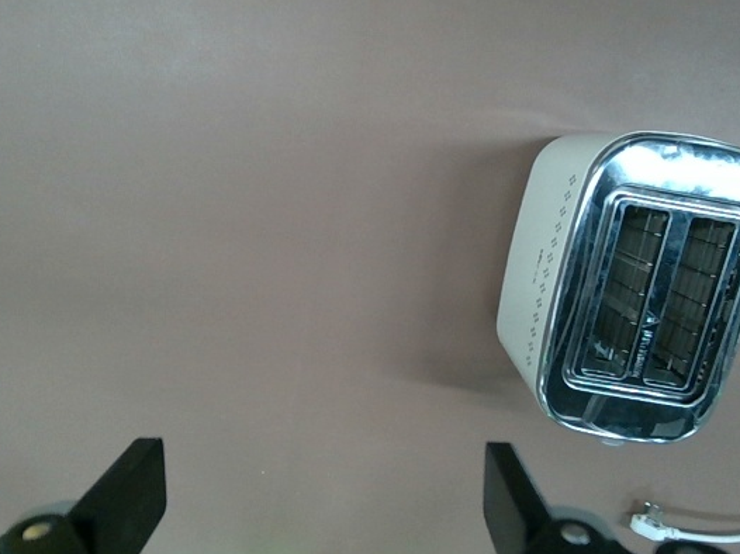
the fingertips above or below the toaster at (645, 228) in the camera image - Below.
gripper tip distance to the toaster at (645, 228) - 38 cm.
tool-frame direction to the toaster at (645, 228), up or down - Up.
